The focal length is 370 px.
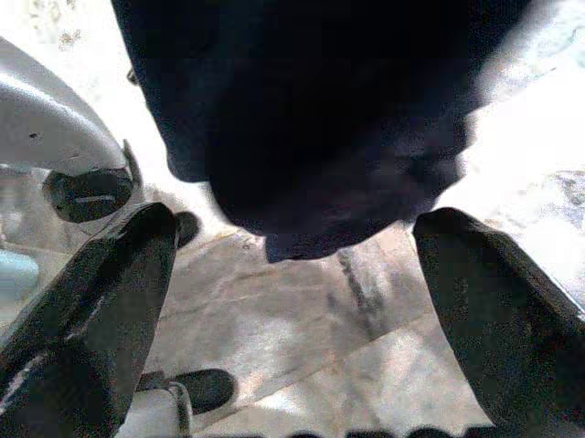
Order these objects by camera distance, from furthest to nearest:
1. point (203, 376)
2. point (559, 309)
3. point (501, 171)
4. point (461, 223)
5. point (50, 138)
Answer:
point (501, 171)
point (203, 376)
point (50, 138)
point (461, 223)
point (559, 309)

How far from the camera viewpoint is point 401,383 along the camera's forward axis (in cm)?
67.4

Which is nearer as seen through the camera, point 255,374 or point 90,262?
point 90,262

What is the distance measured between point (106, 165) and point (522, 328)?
401 mm

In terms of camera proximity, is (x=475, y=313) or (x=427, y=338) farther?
(x=427, y=338)

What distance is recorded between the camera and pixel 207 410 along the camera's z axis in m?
0.632

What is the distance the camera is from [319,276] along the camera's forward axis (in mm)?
726

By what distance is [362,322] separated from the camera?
2.306 ft

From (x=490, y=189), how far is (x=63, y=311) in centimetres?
88.4

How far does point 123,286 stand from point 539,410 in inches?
3.01

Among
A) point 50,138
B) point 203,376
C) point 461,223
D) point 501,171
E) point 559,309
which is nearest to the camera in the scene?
point 559,309

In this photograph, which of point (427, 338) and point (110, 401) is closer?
point (110, 401)

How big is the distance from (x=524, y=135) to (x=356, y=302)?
561mm

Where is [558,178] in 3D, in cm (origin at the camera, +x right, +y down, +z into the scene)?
(59.6, -8.4, 82.1)

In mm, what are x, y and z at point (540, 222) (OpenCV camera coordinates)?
(532, 14, 787)

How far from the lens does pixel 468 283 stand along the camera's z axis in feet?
0.257

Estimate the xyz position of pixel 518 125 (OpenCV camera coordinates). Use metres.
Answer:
(0.528, -0.212, 0.856)

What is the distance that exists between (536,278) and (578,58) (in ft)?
3.806

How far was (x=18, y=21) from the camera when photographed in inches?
35.07

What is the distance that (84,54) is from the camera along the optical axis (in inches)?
34.09

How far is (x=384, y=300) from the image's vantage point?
28.21 inches

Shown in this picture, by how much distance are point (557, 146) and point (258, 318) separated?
77.8 centimetres

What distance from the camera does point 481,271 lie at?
0.242ft
